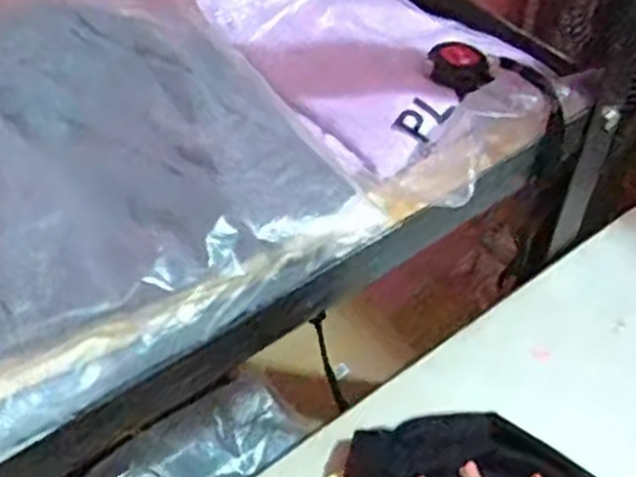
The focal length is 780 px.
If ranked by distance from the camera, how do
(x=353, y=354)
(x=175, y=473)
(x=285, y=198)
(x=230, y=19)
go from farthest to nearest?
(x=353, y=354), (x=175, y=473), (x=230, y=19), (x=285, y=198)

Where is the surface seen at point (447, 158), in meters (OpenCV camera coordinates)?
(0.108, -0.067, 0.654)

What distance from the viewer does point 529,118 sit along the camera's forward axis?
639 mm

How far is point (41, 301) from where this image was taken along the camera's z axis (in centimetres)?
47.3

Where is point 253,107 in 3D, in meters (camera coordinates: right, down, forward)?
(-0.050, -0.101, 0.601)

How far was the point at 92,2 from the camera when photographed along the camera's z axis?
63.2cm

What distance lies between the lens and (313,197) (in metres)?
0.556

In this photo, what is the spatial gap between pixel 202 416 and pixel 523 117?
65.3 centimetres

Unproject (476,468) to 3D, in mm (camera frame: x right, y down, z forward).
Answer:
(134, 195, 665)

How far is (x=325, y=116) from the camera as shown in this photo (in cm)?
69.4

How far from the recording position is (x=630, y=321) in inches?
30.28

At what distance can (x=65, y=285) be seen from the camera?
0.485m

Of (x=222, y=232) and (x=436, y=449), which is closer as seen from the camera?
(x=222, y=232)

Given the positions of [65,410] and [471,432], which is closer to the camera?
[65,410]

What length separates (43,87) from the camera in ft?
1.918

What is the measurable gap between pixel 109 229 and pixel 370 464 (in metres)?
0.312

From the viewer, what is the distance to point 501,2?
1162mm

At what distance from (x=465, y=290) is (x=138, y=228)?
70.4 centimetres

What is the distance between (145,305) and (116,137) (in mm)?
141

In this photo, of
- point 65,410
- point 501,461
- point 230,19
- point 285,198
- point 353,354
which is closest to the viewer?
point 65,410

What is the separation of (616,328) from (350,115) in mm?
341

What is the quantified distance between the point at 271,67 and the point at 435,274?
0.489 metres

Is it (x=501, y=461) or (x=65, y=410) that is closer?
(x=65, y=410)
